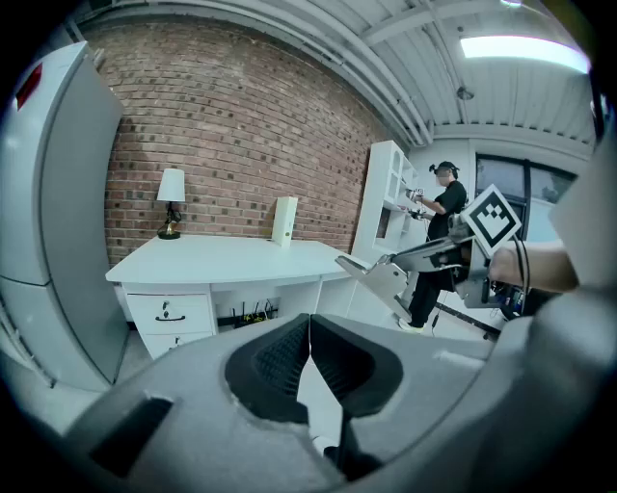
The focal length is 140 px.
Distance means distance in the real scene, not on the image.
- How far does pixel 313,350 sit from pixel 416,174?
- approximately 263.7 centimeters
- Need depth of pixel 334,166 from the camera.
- approximately 126.9 centimeters
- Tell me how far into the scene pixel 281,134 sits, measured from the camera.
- approximately 92.3 centimeters
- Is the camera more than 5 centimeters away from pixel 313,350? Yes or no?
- yes
